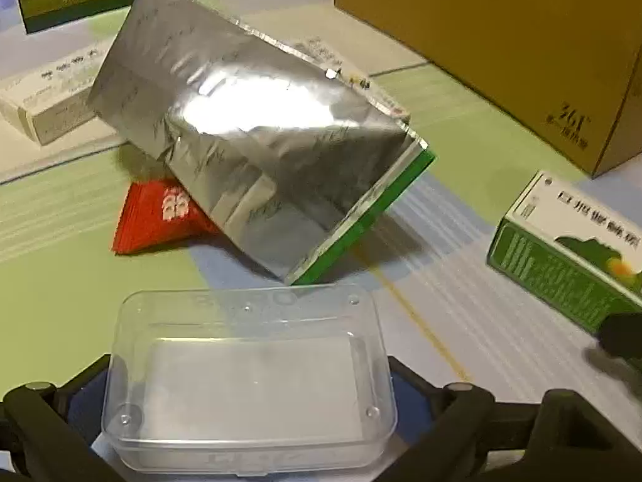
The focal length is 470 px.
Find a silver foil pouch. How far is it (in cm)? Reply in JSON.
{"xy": [253, 145], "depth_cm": 18.7}
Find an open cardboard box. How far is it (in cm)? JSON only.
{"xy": [511, 19], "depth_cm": 26.1}
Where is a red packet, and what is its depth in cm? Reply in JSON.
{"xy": [159, 220], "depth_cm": 21.7}
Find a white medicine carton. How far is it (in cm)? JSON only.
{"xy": [52, 101], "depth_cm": 29.0}
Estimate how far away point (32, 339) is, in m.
0.191
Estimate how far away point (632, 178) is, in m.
0.258
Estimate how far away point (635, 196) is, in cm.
24.5
